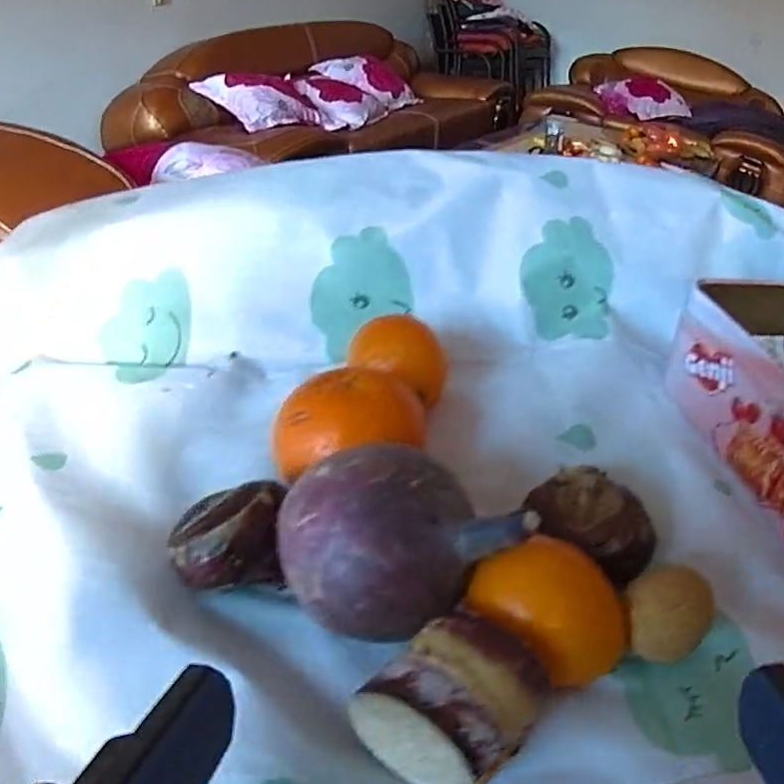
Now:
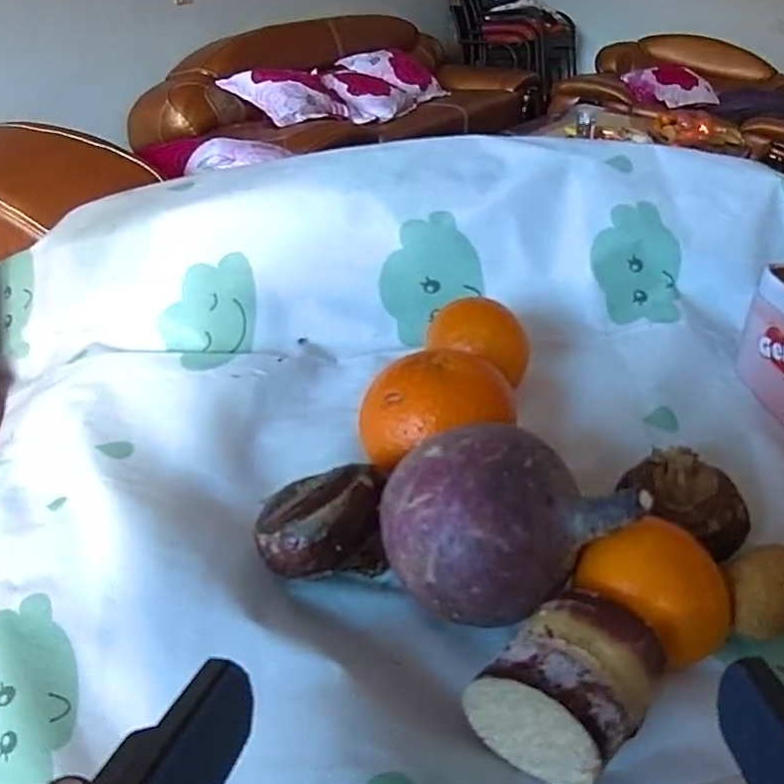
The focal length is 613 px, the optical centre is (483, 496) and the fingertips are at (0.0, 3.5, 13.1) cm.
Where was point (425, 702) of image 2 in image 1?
[317, 713]
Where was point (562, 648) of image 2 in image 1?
[435, 666]
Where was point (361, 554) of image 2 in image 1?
[264, 568]
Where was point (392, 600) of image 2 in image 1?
[295, 612]
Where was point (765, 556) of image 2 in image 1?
[662, 578]
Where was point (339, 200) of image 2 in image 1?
[273, 216]
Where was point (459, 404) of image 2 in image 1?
[364, 423]
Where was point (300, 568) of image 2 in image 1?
[204, 580]
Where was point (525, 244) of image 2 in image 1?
[456, 260]
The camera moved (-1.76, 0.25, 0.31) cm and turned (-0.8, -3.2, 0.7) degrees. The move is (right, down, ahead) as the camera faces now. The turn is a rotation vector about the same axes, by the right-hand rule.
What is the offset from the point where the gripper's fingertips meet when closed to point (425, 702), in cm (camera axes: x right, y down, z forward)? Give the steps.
Match in image 1: (317, 713)
Lens distortion: too large to triangulate
Depth ≈ 13.7 cm
Right of the camera ≈ -1.4 cm
Down from the camera ≈ 4.8 cm
Offset = (right, down, depth) − fingertips = (-1.4, 4.8, 13.7) − (0.0, 3.5, 13.1) = (-1.4, 1.3, 0.6) cm
Between the fingers? maybe
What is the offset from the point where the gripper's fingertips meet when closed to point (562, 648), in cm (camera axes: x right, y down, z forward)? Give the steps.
Match in image 1: (435, 666)
Lens distortion: small
Without the rotation = (435, 666) rotated by (0.8, 3.2, -0.7) degrees = (471, 657)
Disparity in x = 471 − 562 = -91 px
Pixels from centre = 471 − 483 = -12 px
Depth = (focal length × move right − pixels from centre × move ahead) ÷ disparity = (613 × (-1.76) − (-12) × 0.31) ÷ (-91) = (-1078.88 − (-3.72)) ÷ (-91) = -1075.16 ÷ (-91) = 11.8 cm
Right of the camera = (x − centre x) × depth ÷ focal length = (562 − 483) × 11.8 ÷ 613 = 1.5 cm
Down from the camera = (y − centre y) × depth ÷ focal length = (648 − 496) × 11.8 ÷ 613 = 2.9 cm
Offset = (right, down, depth) − fingertips = (1.5, 2.9, 11.8) − (0.0, 3.5, 13.1) = (1.5, -0.6, -1.3) cm
Between the fingers? yes
